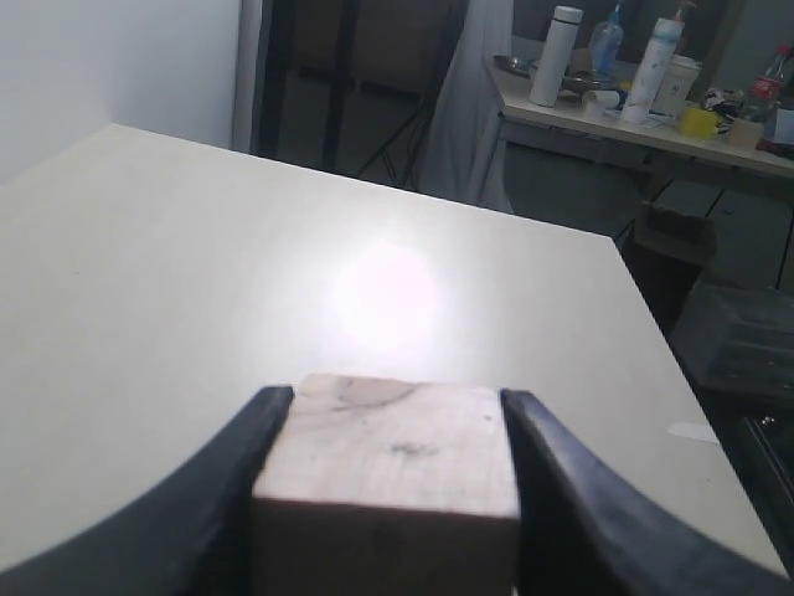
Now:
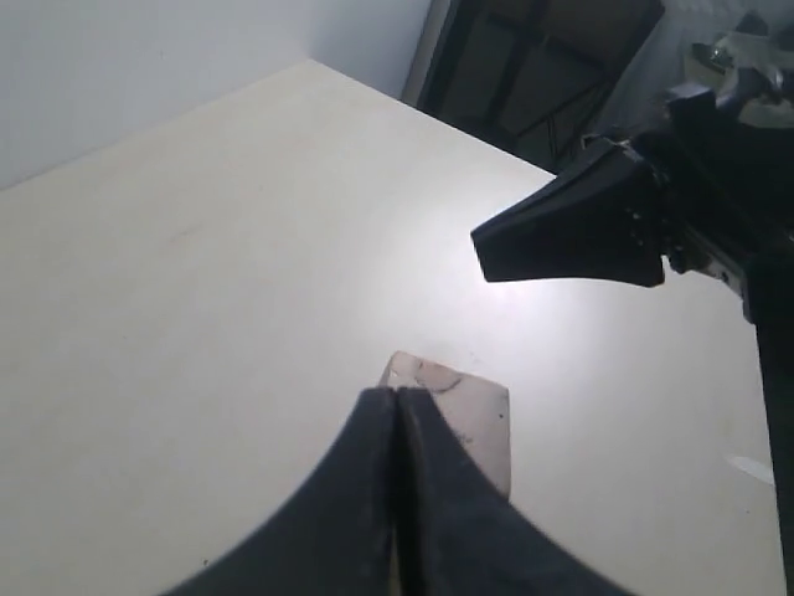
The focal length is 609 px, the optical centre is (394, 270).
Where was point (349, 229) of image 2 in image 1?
[206, 294]
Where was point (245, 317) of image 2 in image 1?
[93, 433]
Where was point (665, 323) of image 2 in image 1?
[562, 310]
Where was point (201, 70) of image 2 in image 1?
out of view
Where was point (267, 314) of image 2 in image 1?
[123, 422]
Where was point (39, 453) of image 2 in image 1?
out of view
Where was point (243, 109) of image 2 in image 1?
[43, 190]
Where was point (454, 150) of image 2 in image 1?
[303, 188]
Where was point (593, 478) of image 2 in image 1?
hidden
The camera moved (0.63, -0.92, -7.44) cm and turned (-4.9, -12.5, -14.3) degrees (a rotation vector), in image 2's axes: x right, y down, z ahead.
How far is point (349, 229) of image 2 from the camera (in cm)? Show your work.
Same point in image 1: (206, 294)
Lens distortion: small
Without the rotation = (206, 294) rotated by (4.9, 12.5, 14.3) degrees = (349, 213)
Parallax in y = 213 - 229 = -16 px
Pixels from centre = 213 - 270 = -57 px
Depth = (focal length * move down - pixels from centre * move ahead) / parallax = (609 * (-0.92) - (-57) * (-7.44)) / (-16) = (-560.28 - 424.08) / (-16) = -984.36 / (-16) = 61.5 cm
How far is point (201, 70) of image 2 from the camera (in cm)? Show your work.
Same point in image 1: out of view, so can't triangulate
Depth by eye: about 68.9 cm
